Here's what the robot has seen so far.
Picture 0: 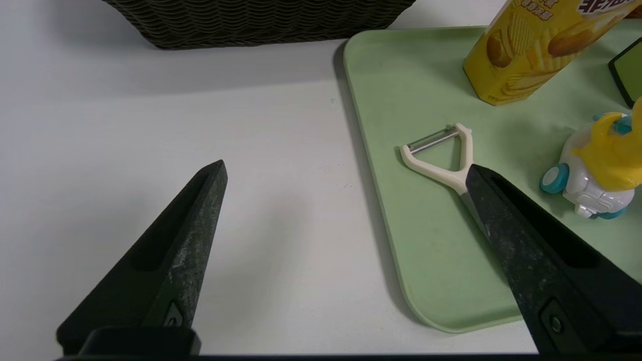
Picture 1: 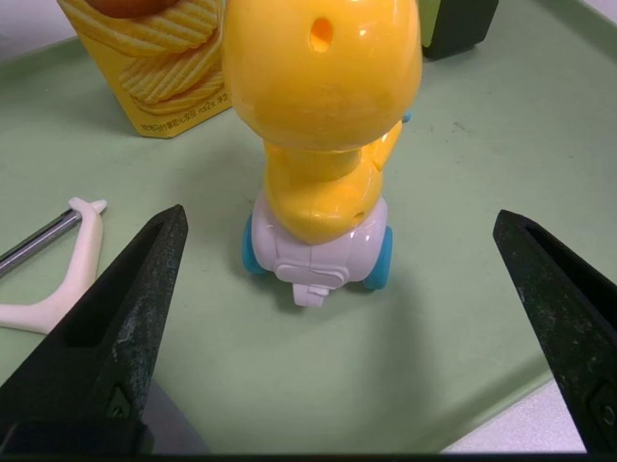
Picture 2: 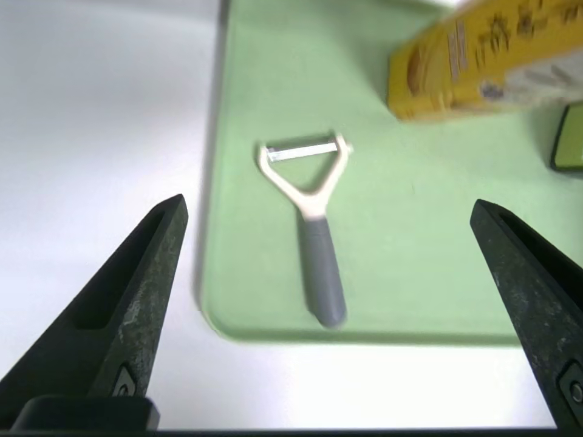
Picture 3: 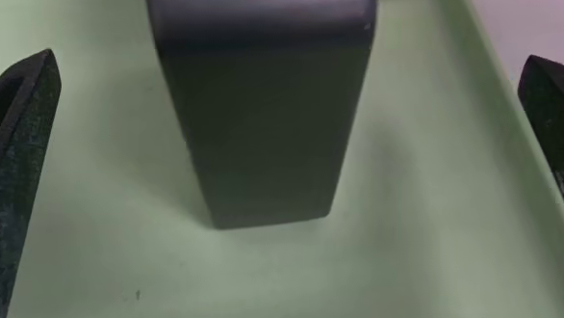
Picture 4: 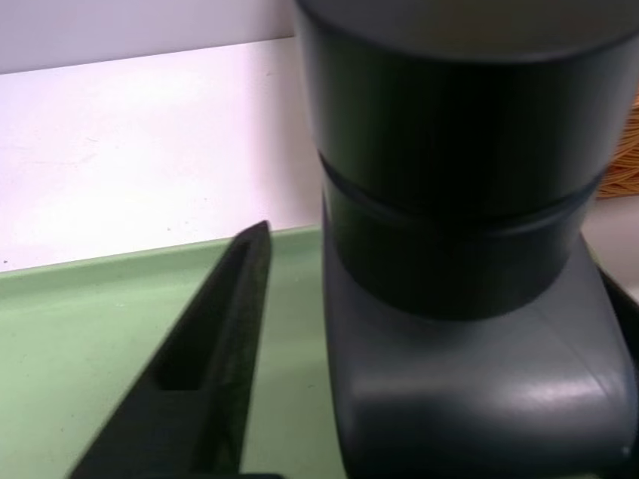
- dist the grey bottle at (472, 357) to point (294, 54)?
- 275 mm.
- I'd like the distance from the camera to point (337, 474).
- 144 mm.
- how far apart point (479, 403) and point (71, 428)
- 154 mm.
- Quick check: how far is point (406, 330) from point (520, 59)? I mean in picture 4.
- 34 mm.
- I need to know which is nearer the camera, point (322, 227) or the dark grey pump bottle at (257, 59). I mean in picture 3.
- The dark grey pump bottle at (257, 59).
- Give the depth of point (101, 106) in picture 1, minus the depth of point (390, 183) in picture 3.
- 40 mm.
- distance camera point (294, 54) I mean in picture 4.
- 298 mm.
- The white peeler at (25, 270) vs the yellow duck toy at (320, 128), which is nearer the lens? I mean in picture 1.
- The yellow duck toy.
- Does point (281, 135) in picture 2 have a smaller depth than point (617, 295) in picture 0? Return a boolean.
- False
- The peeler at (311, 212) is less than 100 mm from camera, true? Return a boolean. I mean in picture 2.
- False
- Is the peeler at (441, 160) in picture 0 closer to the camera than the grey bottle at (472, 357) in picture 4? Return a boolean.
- False
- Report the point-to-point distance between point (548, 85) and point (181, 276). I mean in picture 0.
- 382 mm.
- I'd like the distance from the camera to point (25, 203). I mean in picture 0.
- 227 mm.
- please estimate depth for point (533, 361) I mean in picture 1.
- 153 mm.
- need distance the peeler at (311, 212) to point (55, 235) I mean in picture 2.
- 177 mm.
